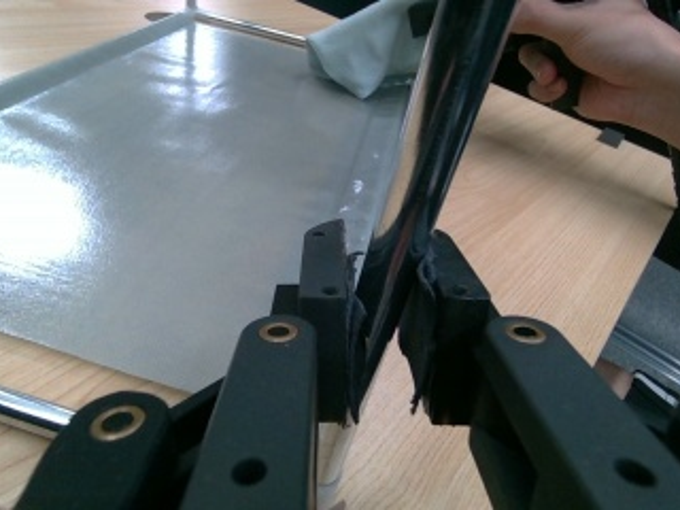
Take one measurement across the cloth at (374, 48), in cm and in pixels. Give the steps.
Actual size ≈ 9.4 cm
Endpoints: (313, 72), (410, 35)
Size in pixels = √((410 − 313)² + (72 − 35)²) = 104 px
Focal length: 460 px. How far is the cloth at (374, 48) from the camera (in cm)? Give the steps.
Distance = focal length × actual size ÷ size in pixels = 460 × 9.4 ÷ 104 = 41.6 cm
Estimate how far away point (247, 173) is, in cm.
28.6
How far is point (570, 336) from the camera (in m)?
0.227
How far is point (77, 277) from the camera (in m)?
0.197
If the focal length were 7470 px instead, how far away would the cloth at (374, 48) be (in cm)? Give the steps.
Distance = focal length × actual size ÷ size in pixels = 7470 × 9.4 ÷ 104 = 675.2 cm
